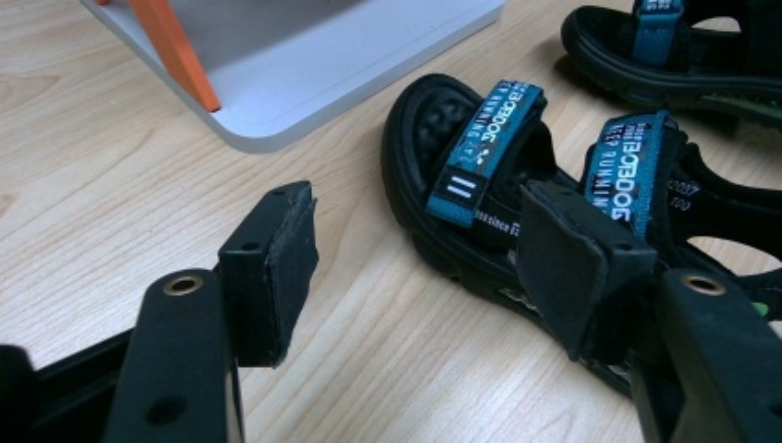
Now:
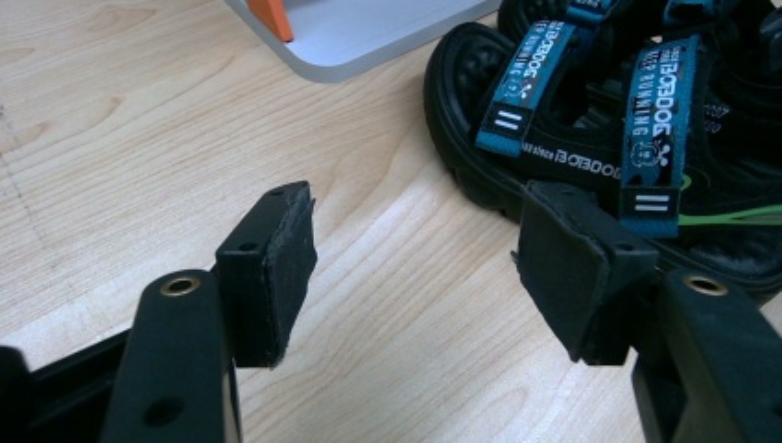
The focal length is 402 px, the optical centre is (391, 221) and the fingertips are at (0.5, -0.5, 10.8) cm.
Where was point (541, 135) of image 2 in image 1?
[496, 205]
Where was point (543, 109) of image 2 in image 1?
[499, 178]
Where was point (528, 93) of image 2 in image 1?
[484, 159]
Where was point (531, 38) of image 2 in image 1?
[494, 99]
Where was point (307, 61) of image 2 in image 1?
[236, 133]
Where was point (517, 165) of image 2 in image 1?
[470, 233]
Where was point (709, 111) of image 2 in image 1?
[678, 188]
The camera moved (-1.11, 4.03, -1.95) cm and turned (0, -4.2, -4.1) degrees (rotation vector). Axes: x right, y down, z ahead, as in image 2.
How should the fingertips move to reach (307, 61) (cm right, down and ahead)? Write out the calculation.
Match in image 1: (236, 133)
Lens distortion: small
With the camera's turn undone = (236, 133) rotated by (0, 4.2, 4.1) degrees = (275, 126)
Disparity in y = 126 - 61 = 65 px
Pixels from centre = 126 - 221 = -95 px
Depth = (focal length * move down - pixels from centre * move ahead) / disparity = (402 * 4.03 - (-95) * (-1.95)) / 65 = (1620.06 - 185.25) / 65 = 1434.81 / 65 = 22.1 cm
Right of the camera = (x - centre x) * depth / focal length = (307 - 391) * 22.1 / 402 = -4.6 cm
Down from the camera = (y - centre y) * depth / focal length = (61 - 221) * 22.1 / 402 = -8.8 cm
From the fingertips = (right, down, depth) - fingertips = (-4.6, -8.8, 22.1) - (0.5, -0.5, 10.8) = (-5.1, -8.3, 11.3) cm
Is that point where the fingertips would close? no
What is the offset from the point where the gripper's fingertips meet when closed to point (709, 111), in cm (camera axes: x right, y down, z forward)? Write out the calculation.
Match in image 1: (678, 188)
Lens distortion: small
With the camera's turn undone = (678, 188) rotated by (0, 4.2, 4.1) degrees = (727, 209)
Disparity in y = 209 - 111 = 98 px
Pixels from centre = 209 - 221 = -12 px
Depth = (focal length * move down - pixels from centre * move ahead) / disparity = (402 * 4.03 - (-12) * (-1.95)) / 98 = (1620.06 - 23.4) / 98 = 1596.66 / 98 = 16.3 cm
Right of the camera: about 13.1 cm
Down from the camera: about -4.5 cm
From the fingertips = (right, down, depth) - fingertips = (13.1, -4.5, 16.3) - (0.5, -0.5, 10.8) = (12.6, -4.0, 5.5) cm
Is that point where the fingertips would close? no
